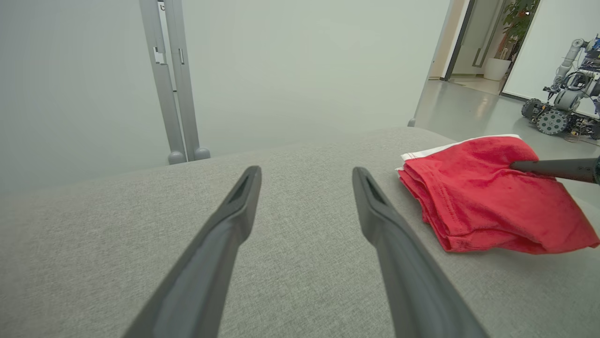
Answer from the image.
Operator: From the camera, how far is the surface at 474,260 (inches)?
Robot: I'd estimate 9.1 in.
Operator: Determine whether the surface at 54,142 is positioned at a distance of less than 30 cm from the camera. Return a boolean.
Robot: false
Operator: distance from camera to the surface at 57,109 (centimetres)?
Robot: It's 46.8 cm away.
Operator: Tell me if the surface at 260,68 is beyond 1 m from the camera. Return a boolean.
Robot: false
